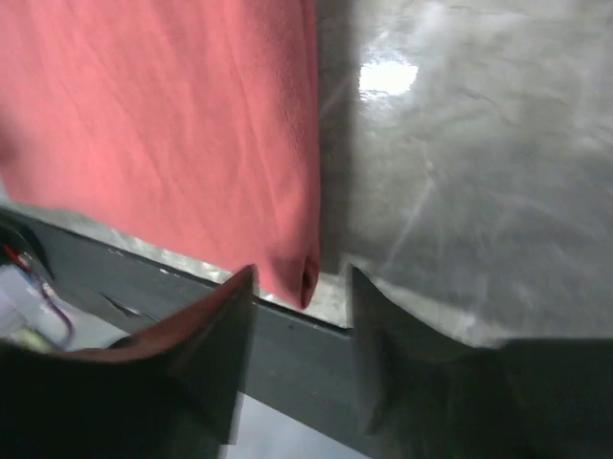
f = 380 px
Question: If I'm looking through this camera, how far away is pixel (524, 54)? Roughly is fine. Tell me briefly.
Answer: Pixel (524, 54) sits 9 centimetres from the camera.

Question: If I'm looking through this camera, how far away is pixel (496, 336)? Roughly is fine. Tell me briefly.
Answer: Pixel (496, 336) sits 14 centimetres from the camera.

Question: If I'm looking through this camera, how far away is pixel (92, 256)? Roughly is fine. Tell me briefly.
Answer: Pixel (92, 256) sits 31 centimetres from the camera.

Question: If I'm looking through this camera, how far away is pixel (590, 144)? Roughly is fine. Tell me briefly.
Answer: Pixel (590, 144) sits 9 centimetres from the camera.

Question: If I'm looking through this camera, how far away is pixel (585, 121)? Roughly is fine. Tell me briefly.
Answer: Pixel (585, 121) sits 9 centimetres from the camera.

Question: If I'm looking through this camera, how far away is pixel (285, 324)? Roughly is fine. Tell me briefly.
Answer: Pixel (285, 324) sits 21 centimetres from the camera.

Question: From this vantage point, how far off is pixel (203, 365)? Roughly is fine. Tell me briefly.
Answer: The camera depth at pixel (203, 365) is 9 centimetres.

